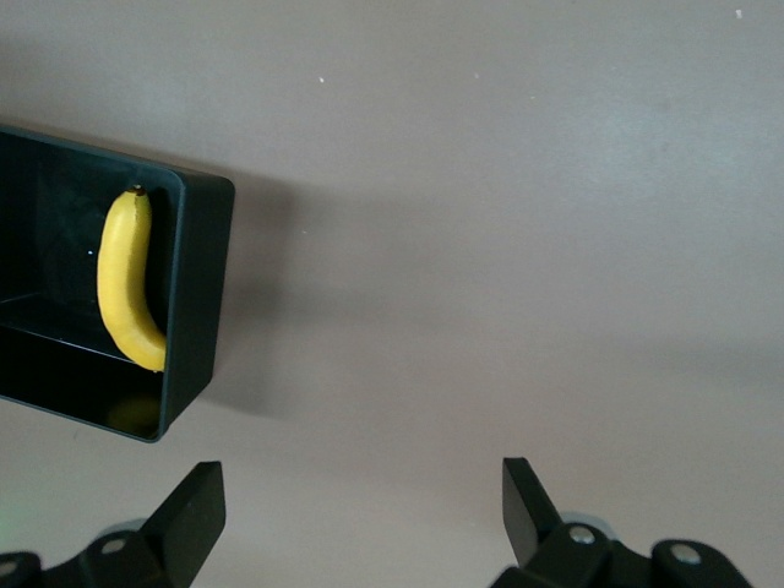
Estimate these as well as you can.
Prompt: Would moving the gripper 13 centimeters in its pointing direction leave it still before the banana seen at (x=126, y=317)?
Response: yes

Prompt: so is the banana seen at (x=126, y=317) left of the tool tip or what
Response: yes

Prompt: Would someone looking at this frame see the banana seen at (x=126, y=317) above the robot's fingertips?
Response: yes

